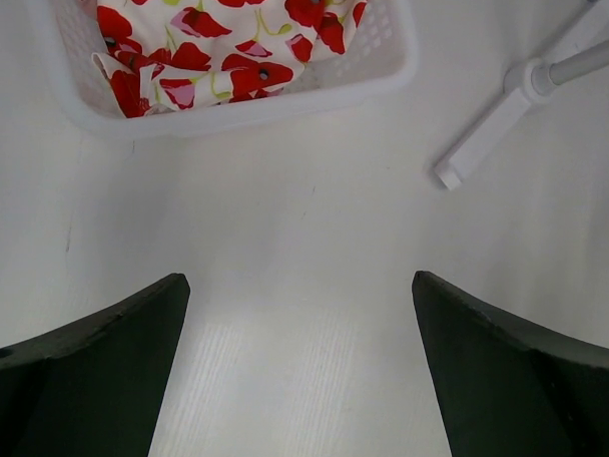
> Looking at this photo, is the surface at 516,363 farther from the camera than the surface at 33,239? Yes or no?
No.
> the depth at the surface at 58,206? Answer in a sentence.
It's roughly 31.1 centimetres from the lens.
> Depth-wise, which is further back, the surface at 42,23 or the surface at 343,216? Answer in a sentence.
The surface at 343,216 is the more distant one.
